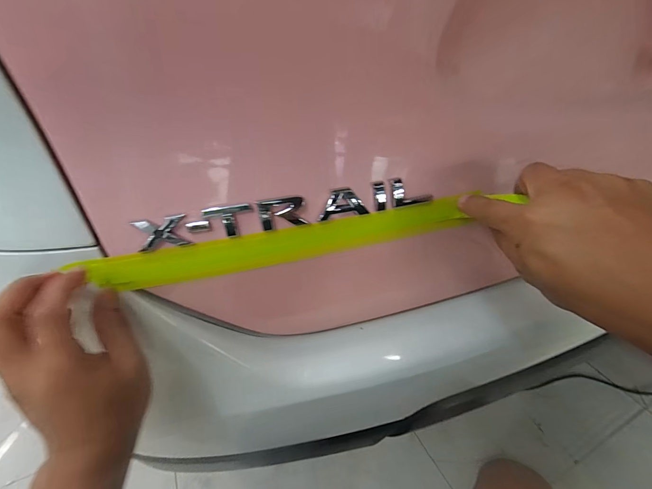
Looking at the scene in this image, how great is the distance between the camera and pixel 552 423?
814mm

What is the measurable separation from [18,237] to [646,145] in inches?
40.38

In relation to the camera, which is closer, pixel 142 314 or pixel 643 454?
pixel 142 314

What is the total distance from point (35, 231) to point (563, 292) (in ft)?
1.49

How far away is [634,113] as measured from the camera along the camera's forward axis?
2.210ft

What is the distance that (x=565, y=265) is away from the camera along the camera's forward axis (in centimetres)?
18.1

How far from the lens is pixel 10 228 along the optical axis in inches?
11.93

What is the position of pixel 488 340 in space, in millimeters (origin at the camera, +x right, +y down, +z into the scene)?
(185, 109, 364)

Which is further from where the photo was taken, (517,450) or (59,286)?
(517,450)

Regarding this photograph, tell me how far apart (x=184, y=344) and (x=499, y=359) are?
0.34m

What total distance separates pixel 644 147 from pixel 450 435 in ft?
2.60

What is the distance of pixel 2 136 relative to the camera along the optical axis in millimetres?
292

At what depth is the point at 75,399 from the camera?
205 mm

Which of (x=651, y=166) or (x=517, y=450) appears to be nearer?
(x=651, y=166)

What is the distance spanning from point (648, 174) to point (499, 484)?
667 millimetres

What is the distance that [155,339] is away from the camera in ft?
0.91

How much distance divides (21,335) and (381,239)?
0.25m

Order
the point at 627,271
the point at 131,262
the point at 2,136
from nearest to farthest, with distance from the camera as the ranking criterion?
the point at 627,271
the point at 131,262
the point at 2,136

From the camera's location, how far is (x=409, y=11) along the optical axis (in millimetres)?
545

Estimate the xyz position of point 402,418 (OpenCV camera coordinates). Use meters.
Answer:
(0.093, 0.212, 0.388)

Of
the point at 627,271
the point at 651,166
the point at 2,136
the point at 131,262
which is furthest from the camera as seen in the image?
the point at 651,166

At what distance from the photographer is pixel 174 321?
28.2cm

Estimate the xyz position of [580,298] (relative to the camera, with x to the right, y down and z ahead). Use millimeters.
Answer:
(147, 31, 185)
